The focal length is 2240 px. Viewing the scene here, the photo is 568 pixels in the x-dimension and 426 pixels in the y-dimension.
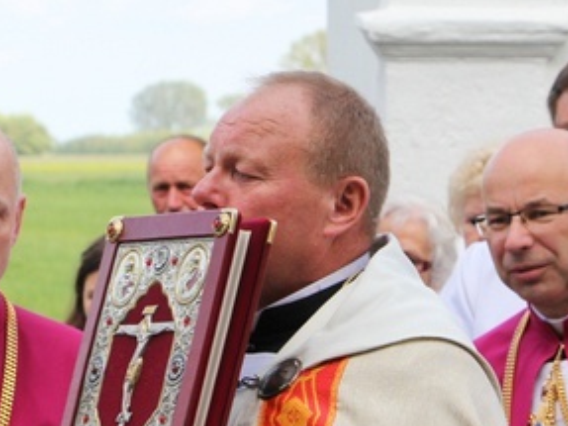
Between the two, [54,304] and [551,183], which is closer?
[551,183]

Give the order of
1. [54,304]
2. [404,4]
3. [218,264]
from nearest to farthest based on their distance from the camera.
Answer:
1. [218,264]
2. [404,4]
3. [54,304]

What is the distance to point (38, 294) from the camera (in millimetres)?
15587

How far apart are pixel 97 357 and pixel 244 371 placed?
252 mm

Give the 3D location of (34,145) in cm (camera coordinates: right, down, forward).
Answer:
(-190, -51, 1702)

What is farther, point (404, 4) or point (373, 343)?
point (404, 4)

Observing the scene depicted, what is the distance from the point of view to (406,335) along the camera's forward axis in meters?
3.58

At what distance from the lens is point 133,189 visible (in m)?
17.9

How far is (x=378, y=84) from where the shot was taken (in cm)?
739

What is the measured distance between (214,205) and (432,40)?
12.1 feet

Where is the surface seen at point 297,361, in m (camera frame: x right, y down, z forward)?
(0.02, 0.24, 3.59)

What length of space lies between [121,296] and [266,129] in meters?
0.38

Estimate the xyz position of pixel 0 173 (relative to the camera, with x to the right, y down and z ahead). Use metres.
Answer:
(-0.54, -0.08, 4.29)

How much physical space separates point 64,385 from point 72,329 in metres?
0.20

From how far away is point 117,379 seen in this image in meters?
3.69

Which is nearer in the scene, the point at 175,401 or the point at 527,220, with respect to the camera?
the point at 175,401

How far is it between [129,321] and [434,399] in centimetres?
54

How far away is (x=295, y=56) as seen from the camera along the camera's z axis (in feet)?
56.5

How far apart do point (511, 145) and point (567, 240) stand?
23 centimetres

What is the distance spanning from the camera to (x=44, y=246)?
16.3 metres

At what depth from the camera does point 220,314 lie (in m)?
3.48

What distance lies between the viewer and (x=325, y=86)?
3713mm

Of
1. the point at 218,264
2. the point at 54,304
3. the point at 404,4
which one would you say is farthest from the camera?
the point at 54,304
